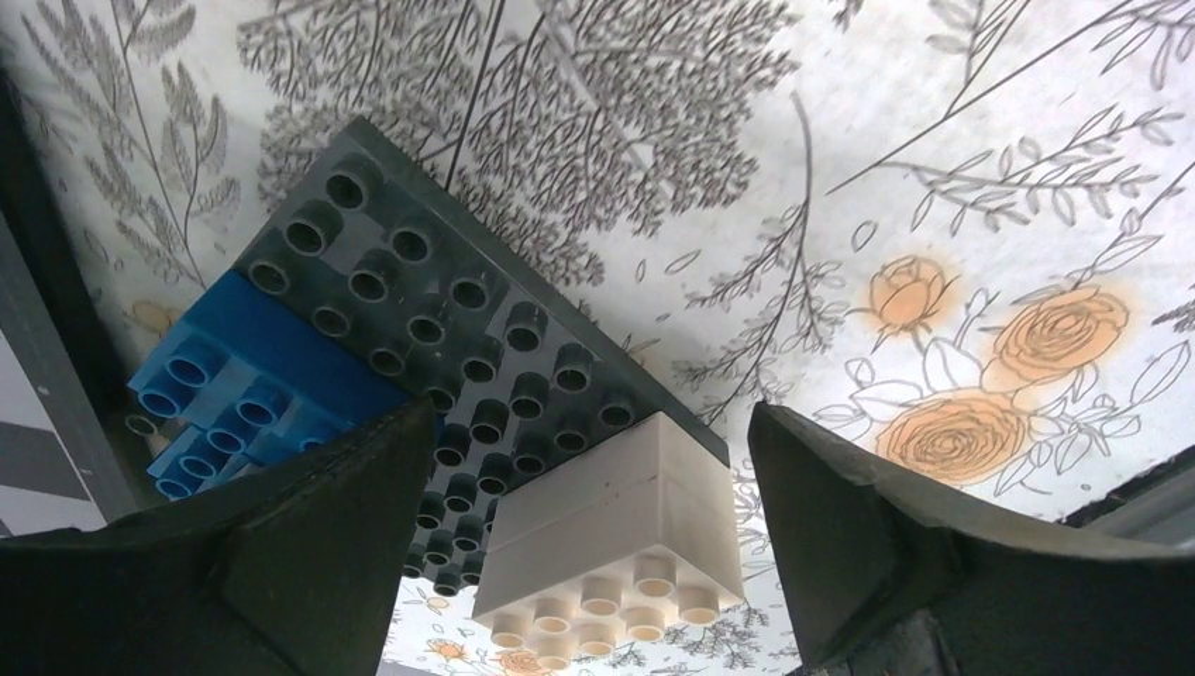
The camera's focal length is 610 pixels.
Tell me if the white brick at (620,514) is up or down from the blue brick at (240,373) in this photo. Down.
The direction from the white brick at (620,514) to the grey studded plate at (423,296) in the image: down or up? Up.
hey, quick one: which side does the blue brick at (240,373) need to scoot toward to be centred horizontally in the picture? Right.
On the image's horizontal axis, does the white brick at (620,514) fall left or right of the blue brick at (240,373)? Right.
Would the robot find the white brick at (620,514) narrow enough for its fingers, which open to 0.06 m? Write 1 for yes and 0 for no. 1
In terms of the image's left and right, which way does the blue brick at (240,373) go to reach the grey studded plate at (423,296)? Right.
